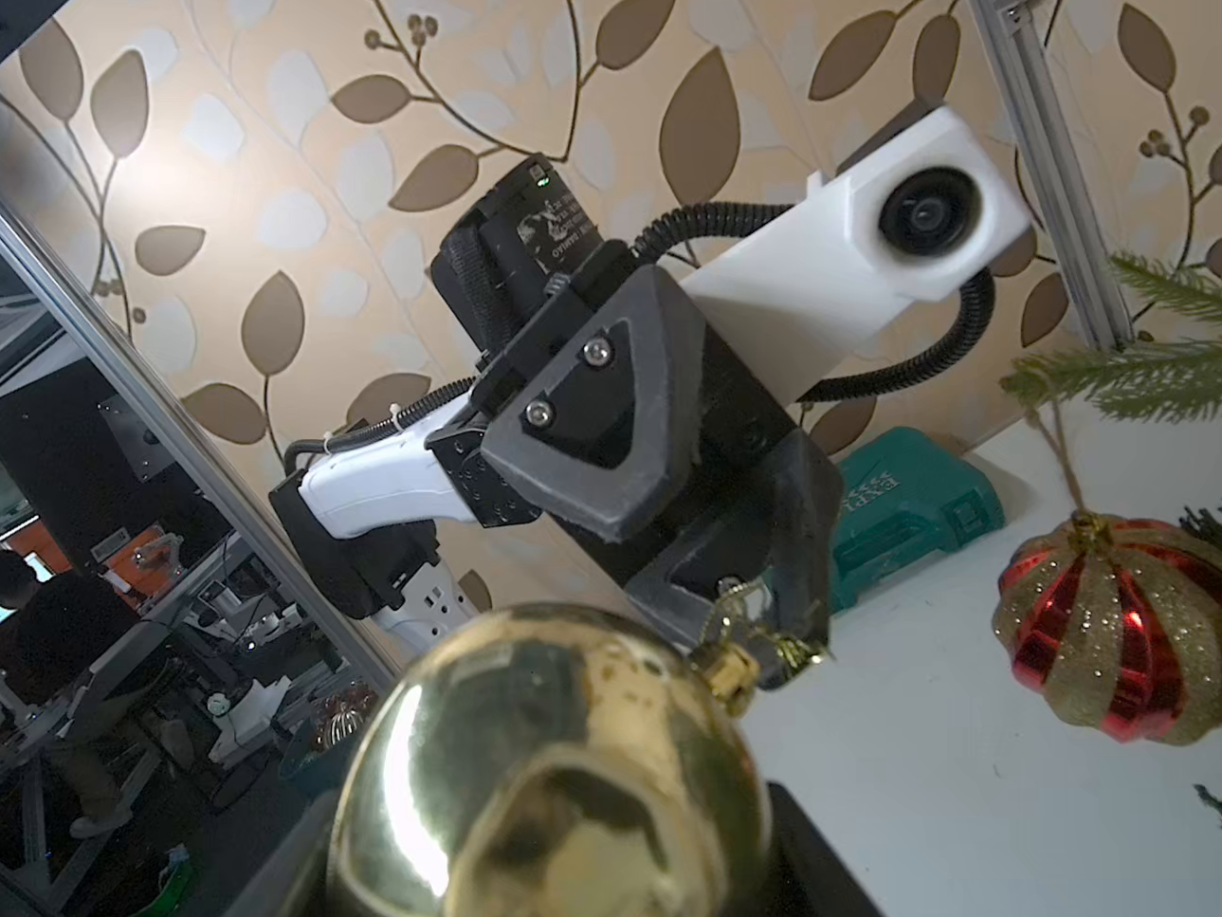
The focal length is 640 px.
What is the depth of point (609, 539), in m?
0.136
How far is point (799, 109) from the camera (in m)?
0.732
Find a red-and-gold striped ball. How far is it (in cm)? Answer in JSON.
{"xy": [1136, 632], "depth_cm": 21.2}
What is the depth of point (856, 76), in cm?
72.4
